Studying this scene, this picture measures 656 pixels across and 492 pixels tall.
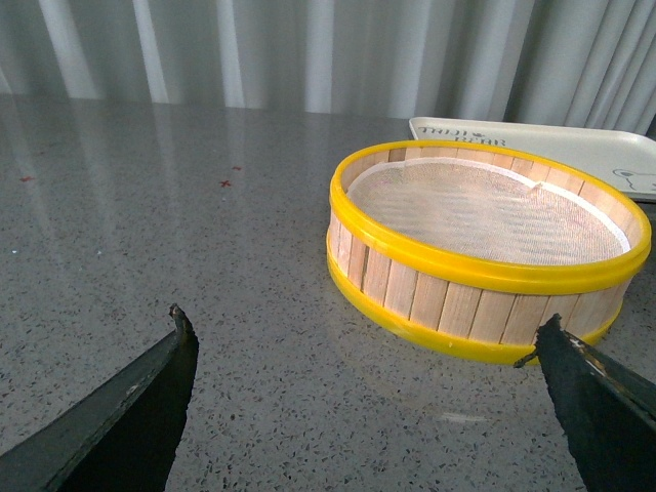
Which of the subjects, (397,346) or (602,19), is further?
(602,19)

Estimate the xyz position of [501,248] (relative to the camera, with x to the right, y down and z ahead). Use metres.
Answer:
(0.129, -0.003, 0.302)

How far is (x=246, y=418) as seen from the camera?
0.202 m

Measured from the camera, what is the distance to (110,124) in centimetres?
64.0

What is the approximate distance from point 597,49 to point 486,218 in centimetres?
51.1

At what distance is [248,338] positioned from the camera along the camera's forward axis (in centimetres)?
25.0

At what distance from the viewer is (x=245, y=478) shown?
0.580 ft

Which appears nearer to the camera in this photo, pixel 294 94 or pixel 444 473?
pixel 444 473

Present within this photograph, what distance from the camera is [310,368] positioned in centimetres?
23.2

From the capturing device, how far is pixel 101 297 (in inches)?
10.89

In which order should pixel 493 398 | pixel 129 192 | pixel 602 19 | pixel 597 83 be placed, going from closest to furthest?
pixel 493 398 < pixel 129 192 < pixel 602 19 < pixel 597 83

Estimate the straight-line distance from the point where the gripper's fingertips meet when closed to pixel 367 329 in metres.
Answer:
0.163

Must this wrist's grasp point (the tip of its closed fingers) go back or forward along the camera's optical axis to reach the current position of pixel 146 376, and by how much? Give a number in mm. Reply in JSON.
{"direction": "back", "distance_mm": 25}

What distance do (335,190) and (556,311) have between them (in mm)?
156

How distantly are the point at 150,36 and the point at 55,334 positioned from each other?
0.599 metres

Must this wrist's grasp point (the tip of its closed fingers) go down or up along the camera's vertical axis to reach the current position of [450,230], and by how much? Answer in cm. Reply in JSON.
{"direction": "up", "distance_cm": 3.9}

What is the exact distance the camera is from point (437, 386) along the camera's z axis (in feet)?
0.736

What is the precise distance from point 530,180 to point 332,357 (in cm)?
26.1

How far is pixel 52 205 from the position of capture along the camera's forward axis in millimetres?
391

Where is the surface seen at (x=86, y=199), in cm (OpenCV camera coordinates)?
(-24.0, -5.3, 40.4)

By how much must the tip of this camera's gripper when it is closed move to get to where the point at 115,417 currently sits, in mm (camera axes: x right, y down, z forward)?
(-44, 6, -34)

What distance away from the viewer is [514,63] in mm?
672

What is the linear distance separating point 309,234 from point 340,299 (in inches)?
3.74

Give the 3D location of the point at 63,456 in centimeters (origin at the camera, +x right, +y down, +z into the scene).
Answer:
(-3.9, 3.0, 6.0)

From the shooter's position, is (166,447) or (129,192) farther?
(129,192)

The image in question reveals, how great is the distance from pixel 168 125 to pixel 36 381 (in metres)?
0.515

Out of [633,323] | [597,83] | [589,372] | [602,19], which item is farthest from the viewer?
[597,83]
